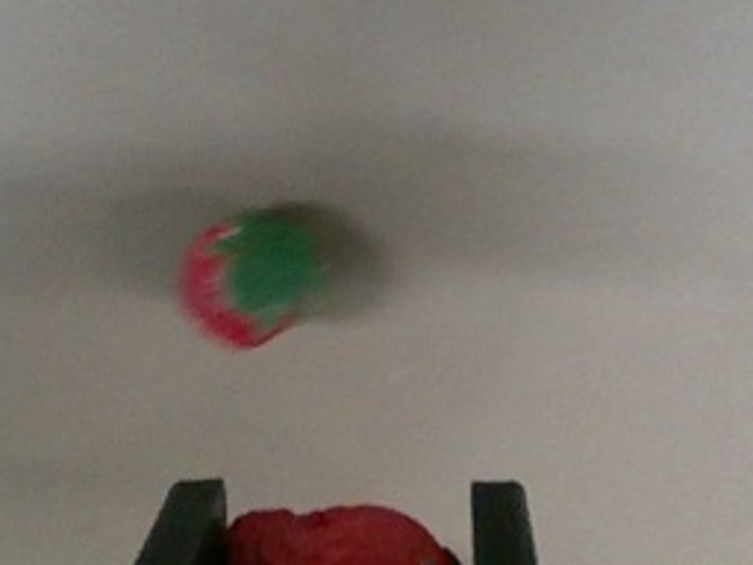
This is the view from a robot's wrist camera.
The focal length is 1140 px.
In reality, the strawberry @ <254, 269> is 3.7 cm wide.
